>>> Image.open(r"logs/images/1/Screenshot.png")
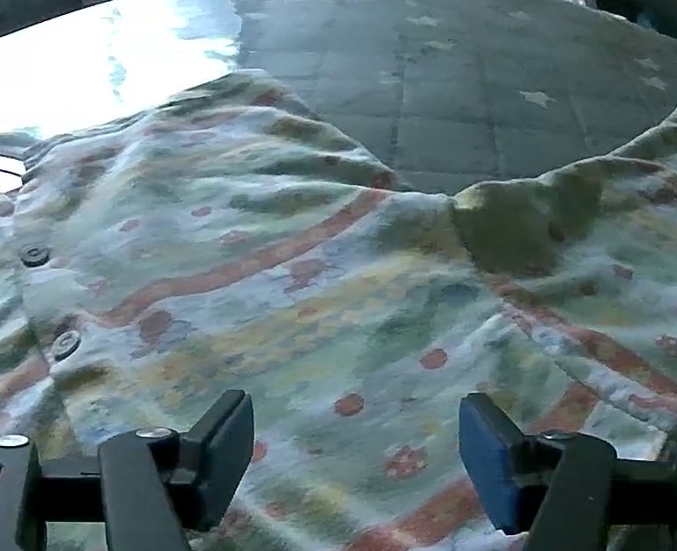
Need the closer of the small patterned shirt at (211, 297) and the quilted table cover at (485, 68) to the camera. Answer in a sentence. Pretty sure it's the small patterned shirt.
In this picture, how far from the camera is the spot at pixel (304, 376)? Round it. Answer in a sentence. I'd say 21 centimetres.
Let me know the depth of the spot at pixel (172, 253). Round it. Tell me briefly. Depth: 27 centimetres.
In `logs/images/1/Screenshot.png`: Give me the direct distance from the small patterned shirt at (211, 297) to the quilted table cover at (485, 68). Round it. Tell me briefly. About 28 centimetres, straight-line.
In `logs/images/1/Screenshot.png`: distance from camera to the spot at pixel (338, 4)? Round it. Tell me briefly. Maybe 55 centimetres.
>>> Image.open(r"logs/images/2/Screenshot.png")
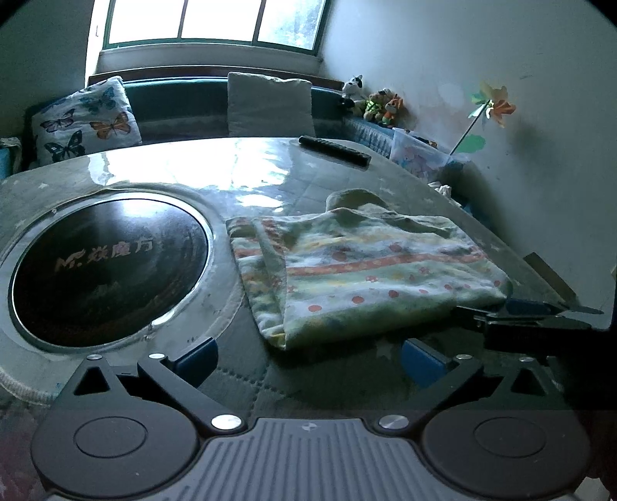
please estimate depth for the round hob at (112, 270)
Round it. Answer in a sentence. It's 23 centimetres away.
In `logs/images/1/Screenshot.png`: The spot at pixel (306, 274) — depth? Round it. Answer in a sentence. I'd estimate 25 centimetres.
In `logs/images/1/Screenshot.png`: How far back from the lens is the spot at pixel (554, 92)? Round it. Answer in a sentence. Its depth is about 40 centimetres.
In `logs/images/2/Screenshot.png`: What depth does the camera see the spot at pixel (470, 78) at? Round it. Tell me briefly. Estimated at 123 centimetres.
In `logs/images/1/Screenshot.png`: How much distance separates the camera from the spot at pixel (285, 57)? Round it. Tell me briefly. About 45 centimetres from the camera.
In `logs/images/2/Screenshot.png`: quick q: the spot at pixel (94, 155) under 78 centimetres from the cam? yes
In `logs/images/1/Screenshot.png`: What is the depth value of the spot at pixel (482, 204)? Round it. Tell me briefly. Depth: 26 centimetres.
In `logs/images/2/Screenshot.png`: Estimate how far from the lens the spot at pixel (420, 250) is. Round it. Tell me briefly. Depth: 30 centimetres.
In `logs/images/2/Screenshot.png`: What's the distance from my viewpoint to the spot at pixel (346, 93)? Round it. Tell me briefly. Close to 195 centimetres.
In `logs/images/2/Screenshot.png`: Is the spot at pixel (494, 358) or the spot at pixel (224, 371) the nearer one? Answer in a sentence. The spot at pixel (224, 371) is closer to the camera.
